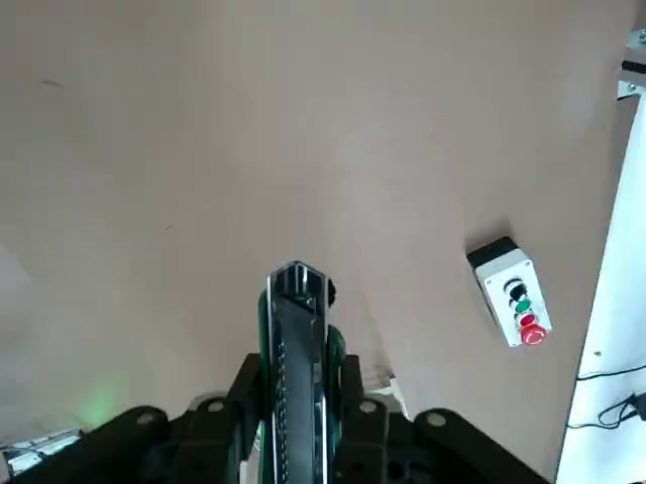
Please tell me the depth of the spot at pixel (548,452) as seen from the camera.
0.946 m or so.
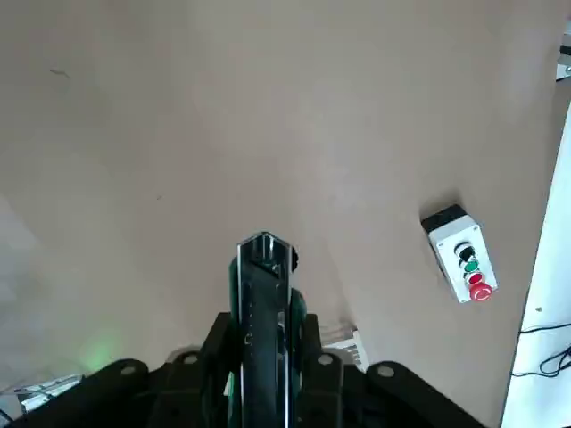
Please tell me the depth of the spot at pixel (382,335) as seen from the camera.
0.747 m or so.
